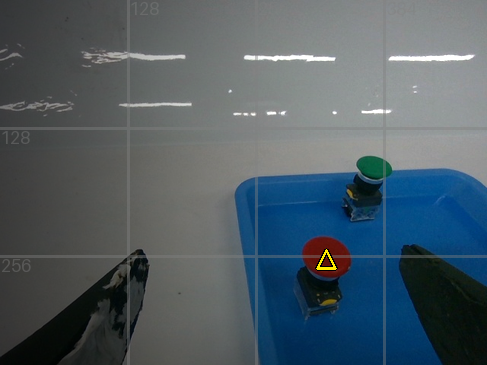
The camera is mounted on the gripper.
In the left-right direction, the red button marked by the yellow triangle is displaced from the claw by 2 inches to the right.
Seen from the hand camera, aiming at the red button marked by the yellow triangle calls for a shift down.
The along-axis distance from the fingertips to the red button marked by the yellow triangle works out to 4 inches.
